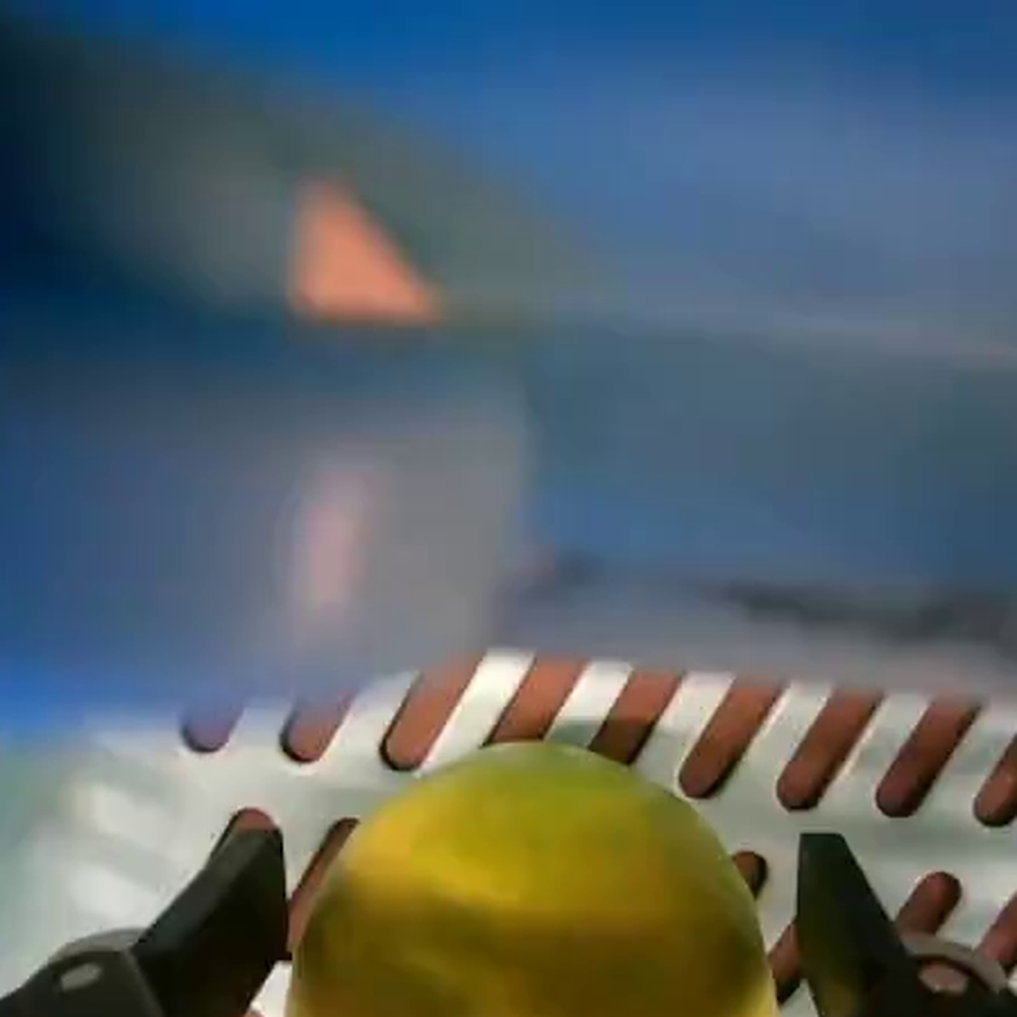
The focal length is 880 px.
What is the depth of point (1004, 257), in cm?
18.0
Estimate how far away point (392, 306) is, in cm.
18.1
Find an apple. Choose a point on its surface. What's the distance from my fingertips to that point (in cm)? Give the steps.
Where the fingertips would meet: at (548, 841), depth ≈ 15.6 cm
Apple: at (531, 925), depth ≈ 12.5 cm
Forward = object depth - fingertip depth = 12.5 - 15.6 = -3.1 cm
Right of the fingertips ≈ -0.1 cm
Down from the fingertips ≈ 0.2 cm
Straight-line distance = sqrt(forward^2 + right^2 + down^2) = sqrt((-3.1)^2 + (-0.1)^2 + 0.2^2) = 3.1 cm
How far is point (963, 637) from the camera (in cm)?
18.8
